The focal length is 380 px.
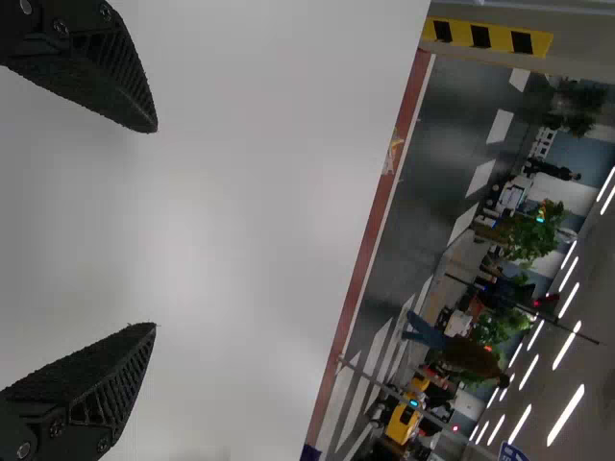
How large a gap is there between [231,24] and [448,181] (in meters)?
5.033

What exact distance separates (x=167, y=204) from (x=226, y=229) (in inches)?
2.91

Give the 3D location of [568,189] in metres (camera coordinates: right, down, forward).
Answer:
(8.751, -1.245, 12.505)

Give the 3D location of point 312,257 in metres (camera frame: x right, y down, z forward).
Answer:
(0.008, 0.042, 0.506)

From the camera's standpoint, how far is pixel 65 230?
0.730ft

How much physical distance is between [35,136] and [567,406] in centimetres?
745.4

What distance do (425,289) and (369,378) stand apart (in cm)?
341.1

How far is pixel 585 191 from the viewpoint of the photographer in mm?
12273

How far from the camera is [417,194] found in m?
3.954

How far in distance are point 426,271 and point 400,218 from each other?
2.584 meters

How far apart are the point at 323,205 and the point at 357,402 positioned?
5737 mm

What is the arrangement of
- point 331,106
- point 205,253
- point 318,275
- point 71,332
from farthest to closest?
point 318,275 → point 331,106 → point 205,253 → point 71,332

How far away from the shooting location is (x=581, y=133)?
12.128 metres

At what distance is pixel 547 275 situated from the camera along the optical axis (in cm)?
1193.4

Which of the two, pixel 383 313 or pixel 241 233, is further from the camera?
pixel 383 313

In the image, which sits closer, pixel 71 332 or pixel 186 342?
pixel 71 332

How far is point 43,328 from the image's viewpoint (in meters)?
0.235

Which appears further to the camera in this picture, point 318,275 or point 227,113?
point 318,275

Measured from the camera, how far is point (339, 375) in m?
4.169

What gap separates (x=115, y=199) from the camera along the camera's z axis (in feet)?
0.793

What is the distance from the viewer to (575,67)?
6.029 feet

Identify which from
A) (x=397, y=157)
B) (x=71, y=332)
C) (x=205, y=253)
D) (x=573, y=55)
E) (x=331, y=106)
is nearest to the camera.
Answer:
(x=71, y=332)

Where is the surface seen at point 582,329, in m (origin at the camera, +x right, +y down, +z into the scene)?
(5.100, 1.909, 6.901)
